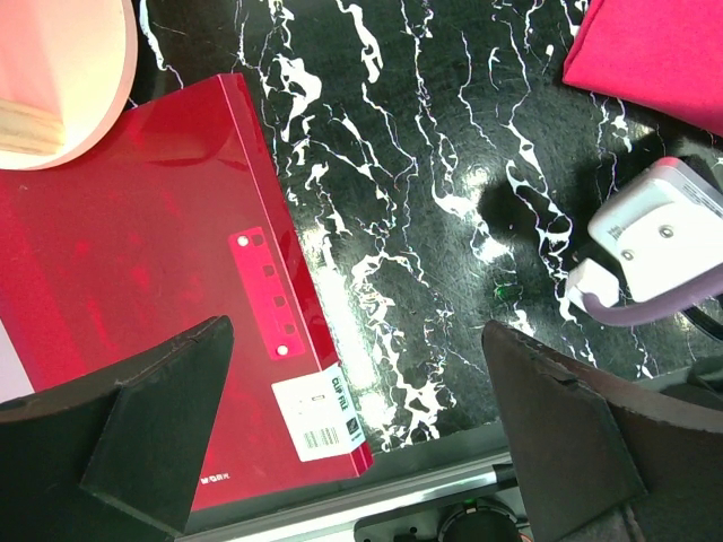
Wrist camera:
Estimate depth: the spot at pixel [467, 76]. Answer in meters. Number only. 0.30
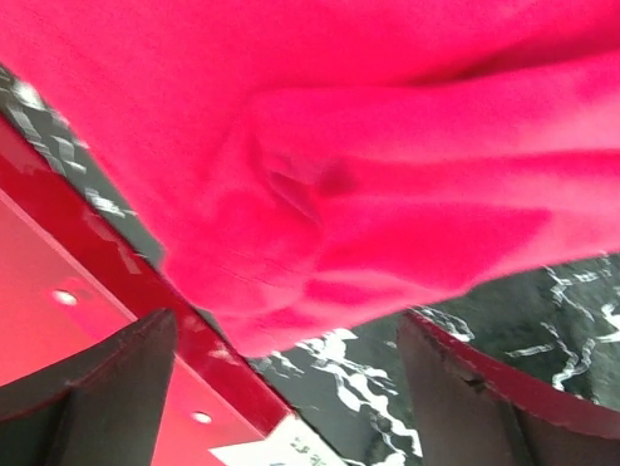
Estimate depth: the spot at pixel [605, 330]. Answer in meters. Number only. 0.18
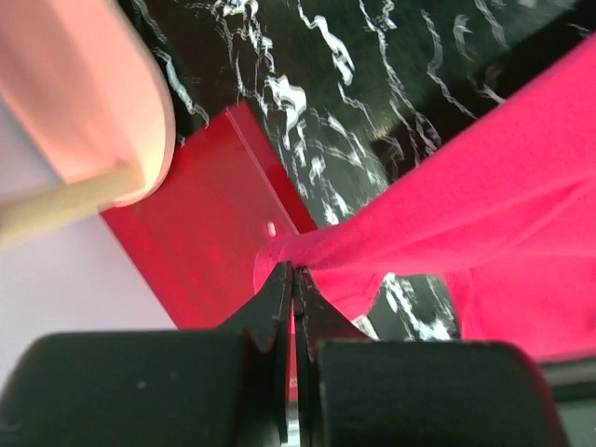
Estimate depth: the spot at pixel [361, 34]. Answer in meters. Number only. 0.27
